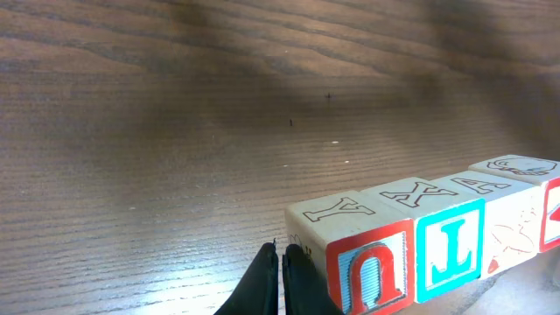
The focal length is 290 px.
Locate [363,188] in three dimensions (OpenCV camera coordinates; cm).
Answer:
(6.4, 2.4, 22.2)

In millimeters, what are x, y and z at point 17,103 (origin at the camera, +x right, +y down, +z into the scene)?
(-144, -30, 153)

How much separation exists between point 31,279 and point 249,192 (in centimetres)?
12.7

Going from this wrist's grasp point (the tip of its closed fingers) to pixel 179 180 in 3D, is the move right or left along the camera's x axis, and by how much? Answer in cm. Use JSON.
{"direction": "left", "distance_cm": 6.3}

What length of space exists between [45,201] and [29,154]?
0.089 feet

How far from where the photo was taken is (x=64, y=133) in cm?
16.0

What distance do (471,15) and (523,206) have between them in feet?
0.851

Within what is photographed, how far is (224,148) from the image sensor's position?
18.9 centimetres

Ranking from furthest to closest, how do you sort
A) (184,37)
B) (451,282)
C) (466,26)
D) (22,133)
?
(466,26), (184,37), (22,133), (451,282)

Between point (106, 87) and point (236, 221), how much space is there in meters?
0.115

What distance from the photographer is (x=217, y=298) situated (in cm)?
18.1

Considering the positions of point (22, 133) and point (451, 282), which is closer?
point (451, 282)

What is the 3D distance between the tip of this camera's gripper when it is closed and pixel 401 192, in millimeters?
49

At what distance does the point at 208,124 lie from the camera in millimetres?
186

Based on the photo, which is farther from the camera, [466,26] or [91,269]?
[466,26]

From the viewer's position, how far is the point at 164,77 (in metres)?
0.179

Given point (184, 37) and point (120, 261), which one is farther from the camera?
point (184, 37)

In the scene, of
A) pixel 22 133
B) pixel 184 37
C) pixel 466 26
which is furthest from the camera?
pixel 466 26

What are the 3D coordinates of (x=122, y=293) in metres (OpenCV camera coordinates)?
(-0.093, 0.079, 0.164)

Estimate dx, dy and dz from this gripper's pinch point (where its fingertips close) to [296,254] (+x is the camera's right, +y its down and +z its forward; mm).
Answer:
(5, -6, -12)

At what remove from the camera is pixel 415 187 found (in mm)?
104

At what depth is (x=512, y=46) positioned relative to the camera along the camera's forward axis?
293 mm

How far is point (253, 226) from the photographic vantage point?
191 mm

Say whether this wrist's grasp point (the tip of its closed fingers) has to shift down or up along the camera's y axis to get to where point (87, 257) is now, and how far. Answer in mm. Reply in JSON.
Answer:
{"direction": "down", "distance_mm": 23}

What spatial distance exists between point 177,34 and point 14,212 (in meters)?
0.136

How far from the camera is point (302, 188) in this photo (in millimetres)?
205

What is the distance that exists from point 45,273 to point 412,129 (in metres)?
0.271
